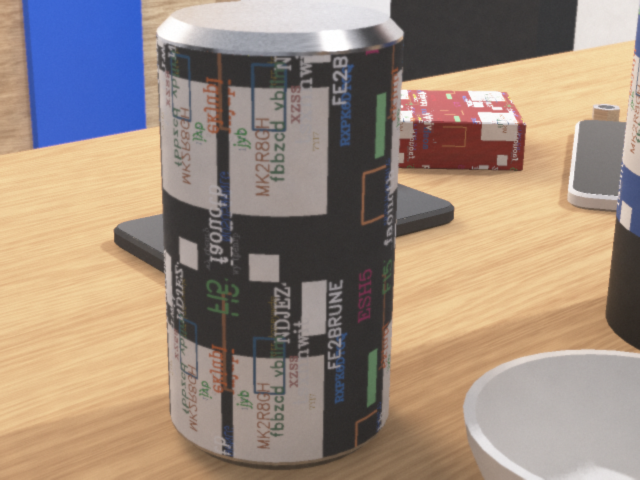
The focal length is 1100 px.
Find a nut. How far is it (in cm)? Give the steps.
Pixel: (606, 112)
Endpoints: (592, 111), (619, 113)
Size in pixels = √((619 - 592)² + (113 - 111)²) = 27 px
True size ≈ 1.7 cm
Distance = focal length · true size / size in pixels = 1100 · 1.7 / 27 = 69.3 cm
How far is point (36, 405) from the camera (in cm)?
34.2
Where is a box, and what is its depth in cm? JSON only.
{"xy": [460, 131], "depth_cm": 59.0}
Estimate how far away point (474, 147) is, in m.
0.592
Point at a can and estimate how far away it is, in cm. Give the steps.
Pixel: (279, 226)
Endpoints: (163, 235), (395, 235)
Size in pixels = 395 - 163 = 232 px
True size ≈ 6.4 cm
Distance = focal length · true size / size in pixels = 1100 · 6.4 / 232 = 30.3 cm
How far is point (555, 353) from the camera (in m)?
0.314
